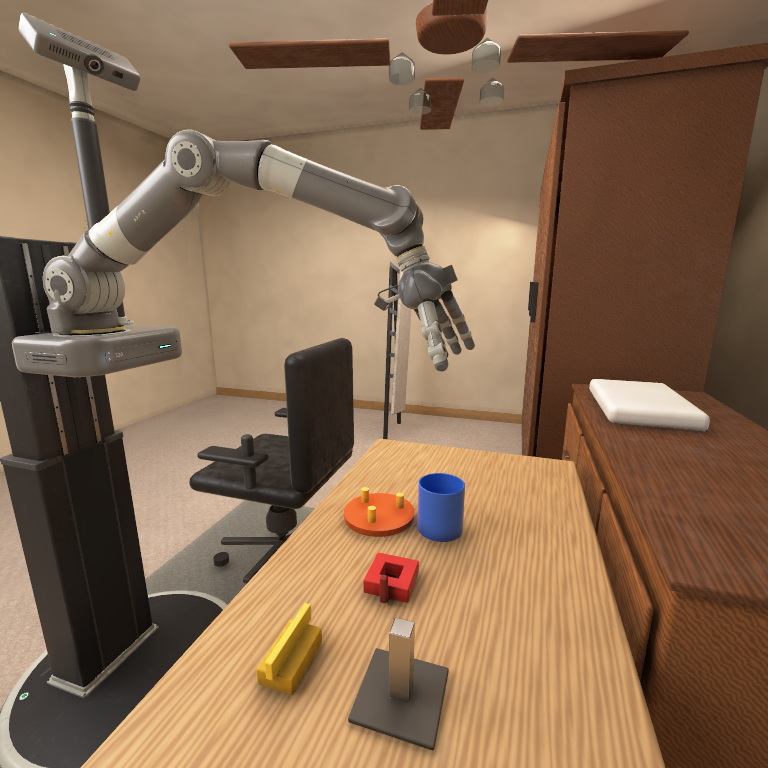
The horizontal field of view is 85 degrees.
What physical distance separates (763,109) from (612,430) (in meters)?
2.946

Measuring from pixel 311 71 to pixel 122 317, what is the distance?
258.0 centimetres

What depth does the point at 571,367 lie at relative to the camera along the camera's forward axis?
1947 millimetres

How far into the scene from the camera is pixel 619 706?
0.591 metres

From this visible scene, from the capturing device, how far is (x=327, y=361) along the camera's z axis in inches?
64.01

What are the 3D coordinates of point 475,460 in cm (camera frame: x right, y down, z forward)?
(30.8, 25.7, 140.0)

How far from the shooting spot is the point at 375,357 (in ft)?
14.082

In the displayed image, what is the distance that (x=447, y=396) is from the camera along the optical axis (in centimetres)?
415.3

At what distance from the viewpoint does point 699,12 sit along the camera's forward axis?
219.5 cm

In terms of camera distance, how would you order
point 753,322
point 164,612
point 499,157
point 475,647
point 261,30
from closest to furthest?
point 475,647 < point 164,612 < point 261,30 < point 753,322 < point 499,157

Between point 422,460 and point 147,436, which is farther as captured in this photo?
point 147,436

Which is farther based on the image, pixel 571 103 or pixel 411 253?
pixel 571 103

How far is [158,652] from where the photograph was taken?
4.032ft

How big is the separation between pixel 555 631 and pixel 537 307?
1.915m

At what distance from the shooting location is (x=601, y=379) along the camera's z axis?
1.732m

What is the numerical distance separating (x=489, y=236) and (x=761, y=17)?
1.939 m

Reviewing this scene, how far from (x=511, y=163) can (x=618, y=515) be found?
3.358 m

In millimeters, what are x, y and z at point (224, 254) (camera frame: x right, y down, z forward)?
(-1745, -1417, 4554)

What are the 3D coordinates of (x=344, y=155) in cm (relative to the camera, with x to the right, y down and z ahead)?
(-37.2, -215.2, 392.0)

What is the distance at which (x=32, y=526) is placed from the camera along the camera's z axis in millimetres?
1006

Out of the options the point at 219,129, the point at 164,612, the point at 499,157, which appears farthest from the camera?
the point at 219,129

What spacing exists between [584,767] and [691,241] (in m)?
1.877

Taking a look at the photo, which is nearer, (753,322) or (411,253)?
(411,253)
